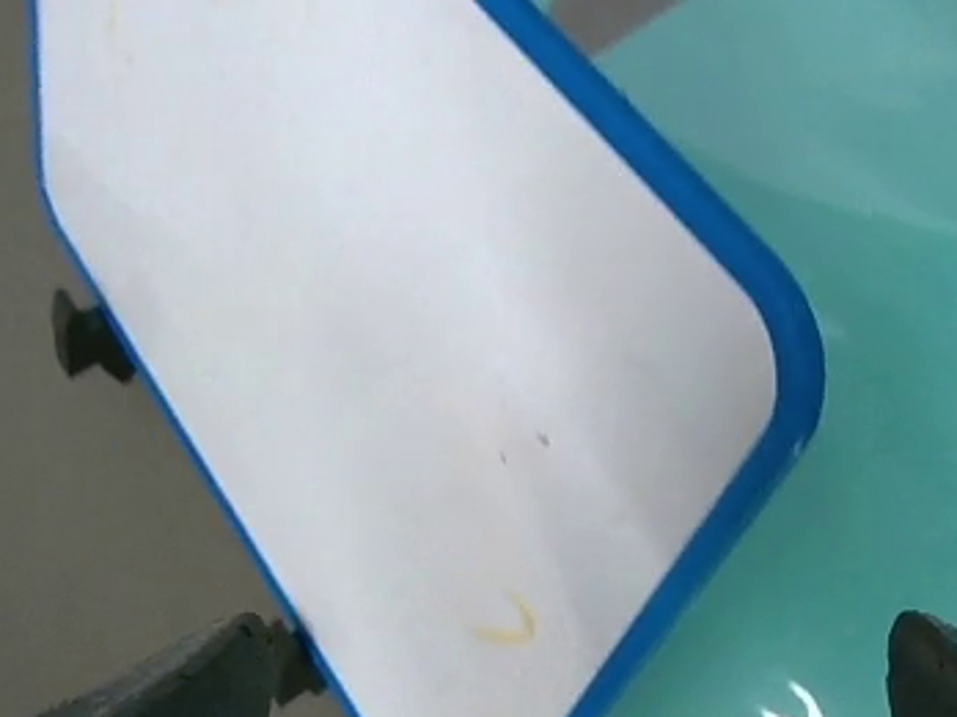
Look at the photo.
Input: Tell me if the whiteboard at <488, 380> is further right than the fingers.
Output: no
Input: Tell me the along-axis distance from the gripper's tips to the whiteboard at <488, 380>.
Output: 73 millimeters
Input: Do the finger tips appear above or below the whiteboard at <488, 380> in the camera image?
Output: below
